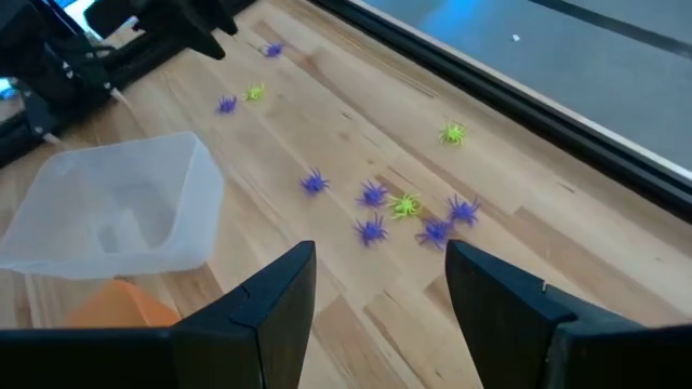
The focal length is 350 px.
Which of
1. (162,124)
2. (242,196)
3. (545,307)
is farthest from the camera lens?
(162,124)

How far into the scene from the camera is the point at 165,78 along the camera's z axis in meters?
0.52

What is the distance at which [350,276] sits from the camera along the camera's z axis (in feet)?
1.00

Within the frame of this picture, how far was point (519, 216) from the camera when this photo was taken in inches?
11.67

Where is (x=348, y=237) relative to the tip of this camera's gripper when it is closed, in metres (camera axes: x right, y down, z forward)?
(-0.014, 0.021, 0.213)

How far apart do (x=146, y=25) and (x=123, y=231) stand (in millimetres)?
217

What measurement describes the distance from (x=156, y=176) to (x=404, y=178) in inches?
10.90

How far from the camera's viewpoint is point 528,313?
0.06 m

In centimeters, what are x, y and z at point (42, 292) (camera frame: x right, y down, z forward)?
(-32.9, 10.4, 36.8)

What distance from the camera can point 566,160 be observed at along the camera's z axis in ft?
1.03

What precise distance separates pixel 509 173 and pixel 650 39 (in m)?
1.67

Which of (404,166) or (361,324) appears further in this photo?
(404,166)

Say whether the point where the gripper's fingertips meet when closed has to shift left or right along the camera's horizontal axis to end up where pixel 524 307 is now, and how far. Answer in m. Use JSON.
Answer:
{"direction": "right", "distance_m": 0.022}

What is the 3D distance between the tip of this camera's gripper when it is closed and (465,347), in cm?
19.0

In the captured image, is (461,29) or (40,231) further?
(461,29)

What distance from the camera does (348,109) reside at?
40.2 cm

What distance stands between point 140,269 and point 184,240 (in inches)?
2.92

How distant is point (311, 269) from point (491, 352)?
0.156 feet

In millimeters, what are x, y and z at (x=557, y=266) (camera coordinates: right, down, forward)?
(159, 56, 270)

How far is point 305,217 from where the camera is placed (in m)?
0.34

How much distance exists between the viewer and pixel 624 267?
0.851ft

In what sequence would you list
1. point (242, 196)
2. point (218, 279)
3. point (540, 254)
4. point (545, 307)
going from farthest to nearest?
point (242, 196) > point (218, 279) > point (540, 254) > point (545, 307)

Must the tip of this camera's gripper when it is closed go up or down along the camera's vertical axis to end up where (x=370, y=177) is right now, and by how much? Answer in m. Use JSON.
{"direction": "up", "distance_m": 0.035}

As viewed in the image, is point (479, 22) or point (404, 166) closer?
point (404, 166)

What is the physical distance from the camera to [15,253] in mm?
327

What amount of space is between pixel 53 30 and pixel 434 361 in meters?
0.64

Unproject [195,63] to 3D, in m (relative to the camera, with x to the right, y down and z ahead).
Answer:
(-0.234, -0.195, 0.518)
